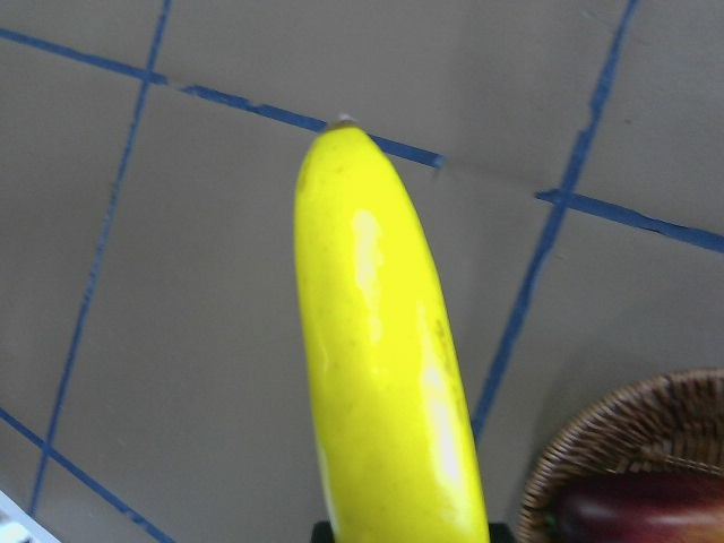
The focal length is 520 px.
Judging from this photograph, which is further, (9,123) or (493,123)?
(9,123)

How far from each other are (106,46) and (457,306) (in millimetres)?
451

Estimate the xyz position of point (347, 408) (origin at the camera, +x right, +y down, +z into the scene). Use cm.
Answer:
(-0.3, 3.1, 11.5)

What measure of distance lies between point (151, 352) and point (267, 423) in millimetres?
148

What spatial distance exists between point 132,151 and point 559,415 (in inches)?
18.00

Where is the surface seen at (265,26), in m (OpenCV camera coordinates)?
(-0.086, -0.213, 0.457)

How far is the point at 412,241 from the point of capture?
129mm

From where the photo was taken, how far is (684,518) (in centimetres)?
29.2

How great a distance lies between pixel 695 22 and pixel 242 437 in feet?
1.50

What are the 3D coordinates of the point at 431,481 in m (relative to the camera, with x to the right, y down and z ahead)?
(0.014, 0.045, 0.110)

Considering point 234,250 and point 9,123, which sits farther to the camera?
point 9,123

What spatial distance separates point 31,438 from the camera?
1.938 feet

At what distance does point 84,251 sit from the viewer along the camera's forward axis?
55.4 centimetres

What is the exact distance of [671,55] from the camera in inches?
12.88

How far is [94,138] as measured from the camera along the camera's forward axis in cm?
54.9

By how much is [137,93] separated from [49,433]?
0.38 meters

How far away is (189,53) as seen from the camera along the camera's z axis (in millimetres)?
494

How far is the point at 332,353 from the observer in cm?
11.9

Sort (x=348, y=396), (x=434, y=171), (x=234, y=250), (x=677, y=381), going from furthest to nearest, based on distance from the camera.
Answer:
(x=234, y=250) → (x=434, y=171) → (x=677, y=381) → (x=348, y=396)

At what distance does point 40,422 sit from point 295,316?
0.36 m

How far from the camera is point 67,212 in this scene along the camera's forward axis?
566mm

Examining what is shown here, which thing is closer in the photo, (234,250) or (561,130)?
(561,130)

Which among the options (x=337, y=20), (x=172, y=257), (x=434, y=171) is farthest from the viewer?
(x=172, y=257)
